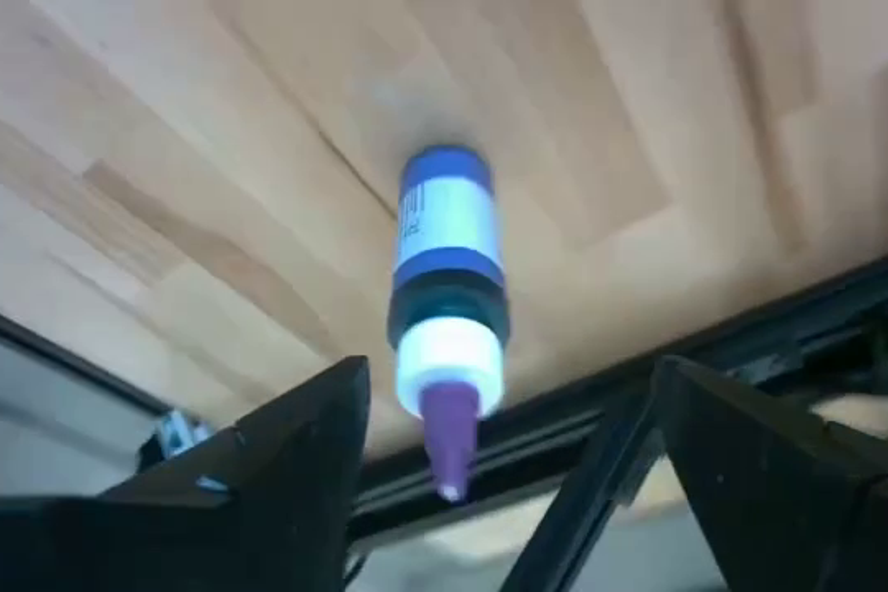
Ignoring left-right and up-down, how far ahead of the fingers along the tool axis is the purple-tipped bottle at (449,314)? 24 millimeters
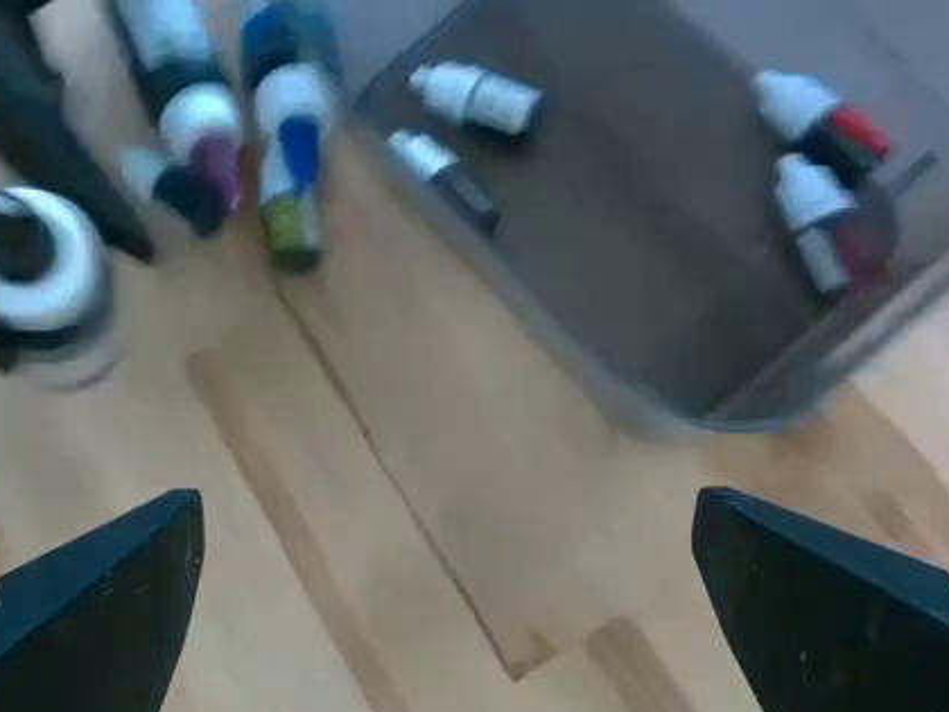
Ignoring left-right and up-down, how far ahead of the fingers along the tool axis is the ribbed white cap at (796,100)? 164 millimeters
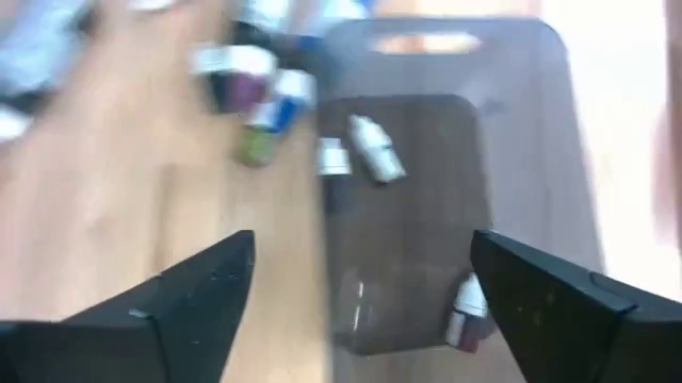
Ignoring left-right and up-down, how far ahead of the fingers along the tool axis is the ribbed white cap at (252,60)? 131 millimeters
